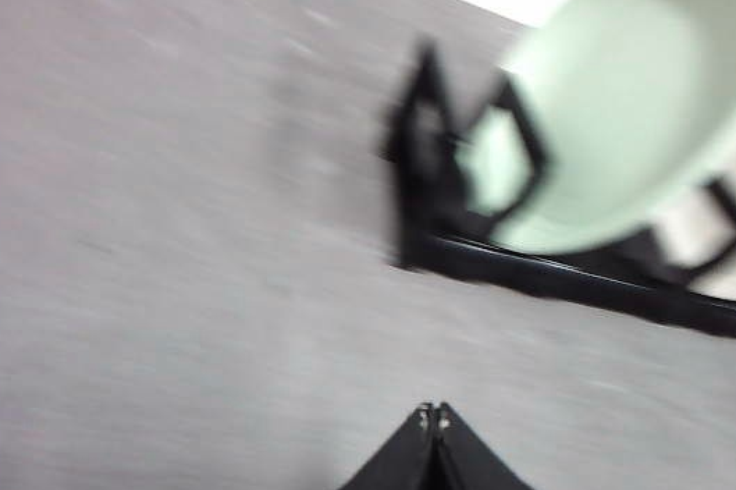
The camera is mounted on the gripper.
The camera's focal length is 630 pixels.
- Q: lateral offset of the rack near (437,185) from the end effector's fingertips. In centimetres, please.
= right: 0.2
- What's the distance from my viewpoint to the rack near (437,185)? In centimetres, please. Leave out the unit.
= 29.7
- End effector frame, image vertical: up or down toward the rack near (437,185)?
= up
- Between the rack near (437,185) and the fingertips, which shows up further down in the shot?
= the fingertips
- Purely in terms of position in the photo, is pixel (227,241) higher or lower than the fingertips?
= higher
